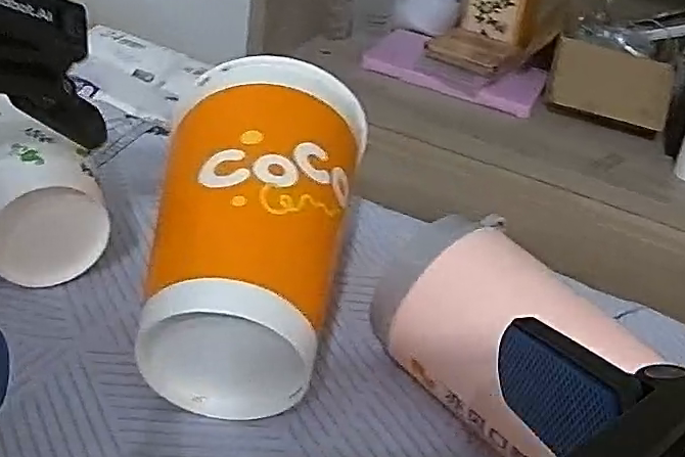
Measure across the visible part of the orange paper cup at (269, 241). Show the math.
Real span ≈ 6.7 cm
Opposite edges: (158, 217), (337, 256)
Span in pixels = sqrt((337 - 158)^2 + (256 - 217)^2) = 183 px
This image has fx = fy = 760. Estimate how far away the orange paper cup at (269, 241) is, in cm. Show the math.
Distance from the camera = focal length * real span / span in pixels = 760 * 6.7 / 183 = 27.8 cm
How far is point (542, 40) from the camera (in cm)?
71.6
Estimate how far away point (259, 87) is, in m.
0.31
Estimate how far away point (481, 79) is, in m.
0.70
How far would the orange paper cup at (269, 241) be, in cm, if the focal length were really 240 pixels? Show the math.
Distance from the camera = focal length * real span / span in pixels = 240 * 6.7 / 183 = 8.8 cm
